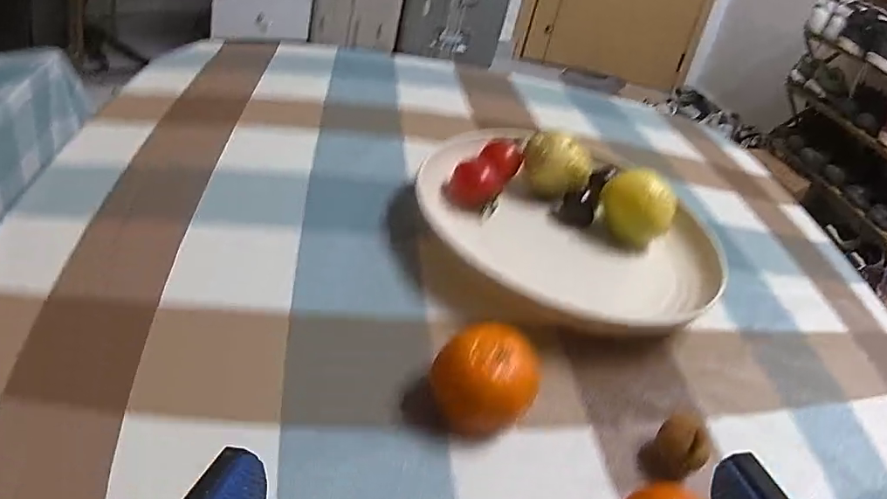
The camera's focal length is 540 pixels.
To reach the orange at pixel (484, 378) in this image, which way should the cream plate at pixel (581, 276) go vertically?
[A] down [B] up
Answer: [A] down
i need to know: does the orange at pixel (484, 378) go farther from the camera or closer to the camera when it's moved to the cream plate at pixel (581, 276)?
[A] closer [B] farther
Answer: [B] farther
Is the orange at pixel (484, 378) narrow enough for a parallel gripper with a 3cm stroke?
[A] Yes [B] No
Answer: [B] No
